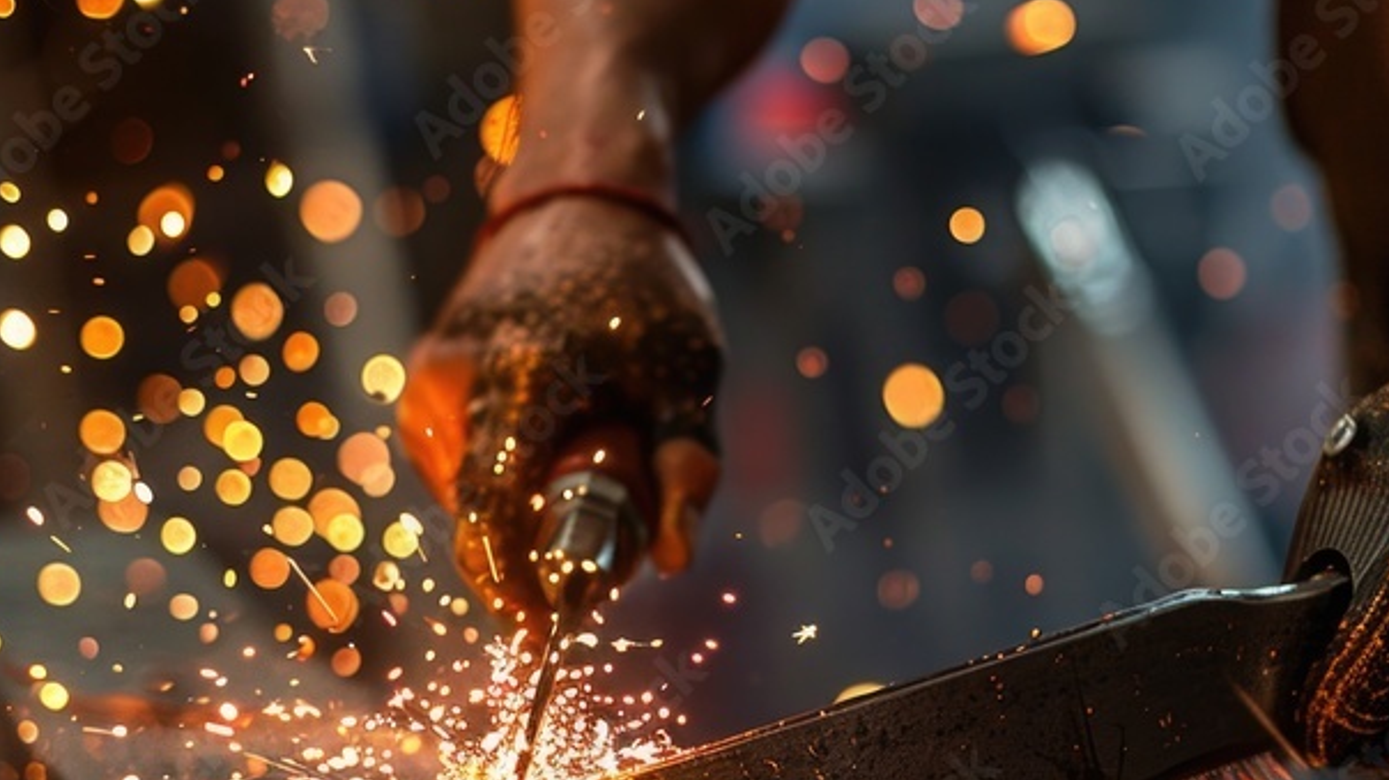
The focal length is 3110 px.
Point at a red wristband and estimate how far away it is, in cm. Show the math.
Location: (592, 196)
Endpoints: (484, 222), (672, 210)
Size in the image = sqrt((672 - 484)**2 + (222 - 210)**2) = 188 px
Real size ~ 7.1 cm
Depth = focal length * real size / size in the image = 3110 * 7.1 / 188 = 117.5 cm
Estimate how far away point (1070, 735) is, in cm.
88.8
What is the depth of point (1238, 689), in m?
0.903
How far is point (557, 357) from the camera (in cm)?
109.3
